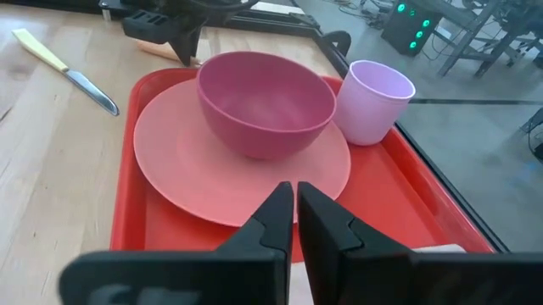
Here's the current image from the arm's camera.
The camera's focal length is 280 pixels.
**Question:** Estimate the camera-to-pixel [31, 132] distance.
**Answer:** 286mm

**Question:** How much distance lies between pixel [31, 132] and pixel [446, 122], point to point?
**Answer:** 2629mm

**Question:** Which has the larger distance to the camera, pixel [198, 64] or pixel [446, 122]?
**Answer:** pixel [446, 122]

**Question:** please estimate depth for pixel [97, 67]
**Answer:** 387mm

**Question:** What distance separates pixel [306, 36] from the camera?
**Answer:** 624mm

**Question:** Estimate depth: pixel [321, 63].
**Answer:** 549mm

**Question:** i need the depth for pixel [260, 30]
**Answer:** 590mm

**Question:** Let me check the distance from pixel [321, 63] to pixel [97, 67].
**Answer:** 385mm

